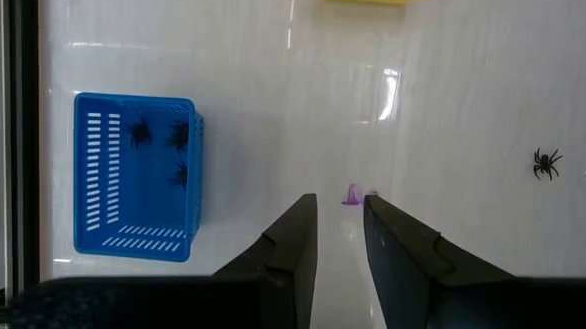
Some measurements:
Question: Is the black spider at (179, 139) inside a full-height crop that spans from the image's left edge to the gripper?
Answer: Yes

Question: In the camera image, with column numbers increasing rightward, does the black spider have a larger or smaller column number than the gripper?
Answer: Smaller

